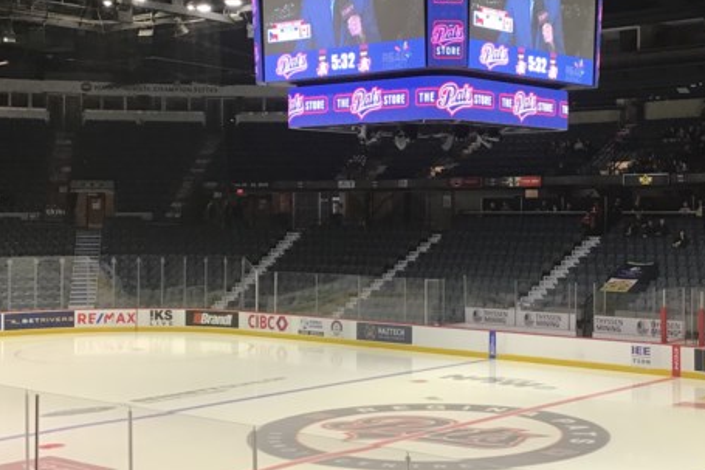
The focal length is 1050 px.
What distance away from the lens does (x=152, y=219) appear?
39.1 m

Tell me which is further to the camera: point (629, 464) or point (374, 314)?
point (374, 314)

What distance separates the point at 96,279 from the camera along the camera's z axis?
29.7m

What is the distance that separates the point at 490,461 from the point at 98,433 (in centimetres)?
575

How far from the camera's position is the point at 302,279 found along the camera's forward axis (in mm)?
27678

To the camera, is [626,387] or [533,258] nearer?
[626,387]

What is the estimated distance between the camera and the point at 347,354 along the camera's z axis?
80.6 ft

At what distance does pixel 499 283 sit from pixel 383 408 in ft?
25.7

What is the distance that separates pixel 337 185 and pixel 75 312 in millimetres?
9500

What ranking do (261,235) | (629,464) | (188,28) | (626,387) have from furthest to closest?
(261,235), (188,28), (626,387), (629,464)

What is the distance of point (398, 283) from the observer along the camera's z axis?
25887mm

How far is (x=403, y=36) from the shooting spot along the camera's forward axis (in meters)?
13.6

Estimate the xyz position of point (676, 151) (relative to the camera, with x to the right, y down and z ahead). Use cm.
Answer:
(924, -239, 2923)

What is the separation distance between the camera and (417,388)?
19433 millimetres

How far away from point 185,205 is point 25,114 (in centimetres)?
746

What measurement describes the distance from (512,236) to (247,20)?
34.9 feet

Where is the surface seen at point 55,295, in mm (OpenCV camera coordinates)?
(-7871, 1595, 29177)

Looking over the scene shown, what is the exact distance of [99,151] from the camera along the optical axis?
4038 cm

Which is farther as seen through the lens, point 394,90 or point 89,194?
point 89,194

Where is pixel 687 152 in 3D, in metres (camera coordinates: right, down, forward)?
(9.49, -2.33, 29.02)

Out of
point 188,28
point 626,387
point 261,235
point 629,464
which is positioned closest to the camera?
point 629,464

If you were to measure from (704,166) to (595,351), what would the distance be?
9.16 m

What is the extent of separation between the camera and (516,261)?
2800 centimetres
